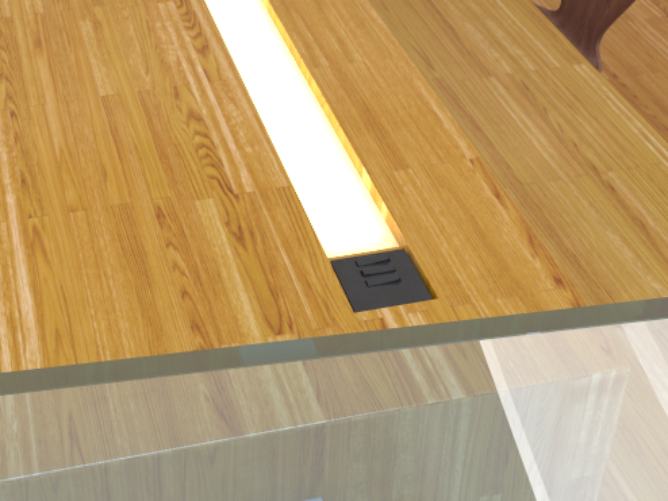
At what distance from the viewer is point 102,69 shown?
1.60 meters

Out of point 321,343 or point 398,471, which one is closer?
point 321,343

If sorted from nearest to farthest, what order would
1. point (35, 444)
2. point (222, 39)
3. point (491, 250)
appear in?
point (35, 444)
point (491, 250)
point (222, 39)

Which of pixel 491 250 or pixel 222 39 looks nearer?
pixel 491 250

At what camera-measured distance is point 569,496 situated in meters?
1.14

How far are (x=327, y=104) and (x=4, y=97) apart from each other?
427 mm

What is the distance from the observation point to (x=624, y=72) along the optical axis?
3433mm

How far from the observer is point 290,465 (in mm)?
1037

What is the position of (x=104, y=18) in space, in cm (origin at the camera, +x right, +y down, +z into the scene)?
(-33, -34, 172)

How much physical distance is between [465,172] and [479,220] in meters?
0.09

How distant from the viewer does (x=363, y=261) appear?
52.0 inches

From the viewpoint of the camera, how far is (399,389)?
3.30 ft

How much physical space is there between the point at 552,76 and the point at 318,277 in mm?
1088

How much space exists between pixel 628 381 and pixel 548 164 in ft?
3.27

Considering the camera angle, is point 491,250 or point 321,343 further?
point 491,250

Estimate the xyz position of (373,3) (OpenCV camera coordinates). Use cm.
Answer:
(8, -50, 244)

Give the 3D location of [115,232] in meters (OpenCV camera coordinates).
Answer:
(-0.24, -0.02, 1.33)

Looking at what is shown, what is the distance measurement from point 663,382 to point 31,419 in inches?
20.9

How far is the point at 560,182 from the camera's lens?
1978 mm

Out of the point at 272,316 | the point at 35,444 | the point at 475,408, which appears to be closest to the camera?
the point at 35,444

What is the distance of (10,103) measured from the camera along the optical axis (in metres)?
1.53

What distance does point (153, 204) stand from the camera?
1.38 m

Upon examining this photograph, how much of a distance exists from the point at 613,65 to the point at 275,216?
231 cm
